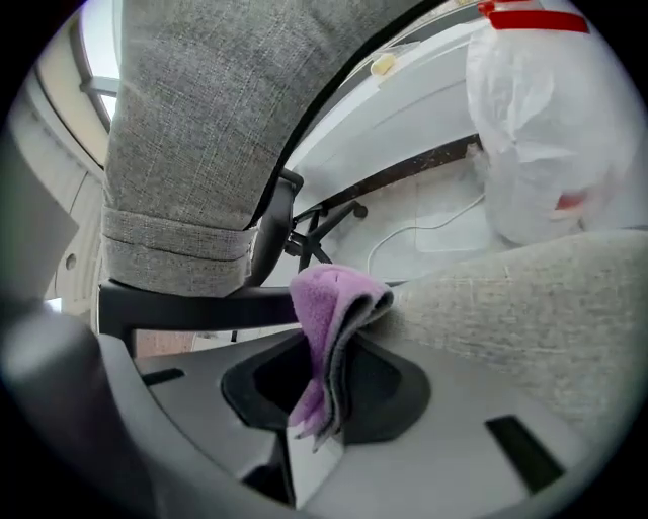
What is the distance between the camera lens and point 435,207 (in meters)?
0.514

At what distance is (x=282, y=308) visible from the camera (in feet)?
0.458

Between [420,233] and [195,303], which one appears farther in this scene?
[420,233]

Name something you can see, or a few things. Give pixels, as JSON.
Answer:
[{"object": "woven seat fabric", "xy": [528, 294]}, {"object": "black frame bar", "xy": [182, 302]}]

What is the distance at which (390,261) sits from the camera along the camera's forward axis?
2.035ft

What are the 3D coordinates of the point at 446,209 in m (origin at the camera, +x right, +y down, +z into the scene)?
(0.452, -0.175, 0.479)

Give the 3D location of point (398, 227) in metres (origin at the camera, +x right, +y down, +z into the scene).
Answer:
(0.316, -0.123, 0.633)

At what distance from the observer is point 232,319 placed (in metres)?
0.113

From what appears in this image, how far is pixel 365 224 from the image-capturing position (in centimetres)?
80.1

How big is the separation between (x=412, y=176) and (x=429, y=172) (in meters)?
0.087

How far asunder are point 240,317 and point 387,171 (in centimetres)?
80.7

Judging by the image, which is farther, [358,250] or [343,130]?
[358,250]

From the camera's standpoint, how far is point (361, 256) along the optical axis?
755 millimetres

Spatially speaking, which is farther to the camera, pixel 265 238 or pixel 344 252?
pixel 344 252

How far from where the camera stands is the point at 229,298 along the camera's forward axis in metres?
0.112

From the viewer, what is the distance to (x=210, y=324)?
0.102 metres

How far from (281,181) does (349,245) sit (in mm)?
489

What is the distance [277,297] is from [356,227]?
2.516ft
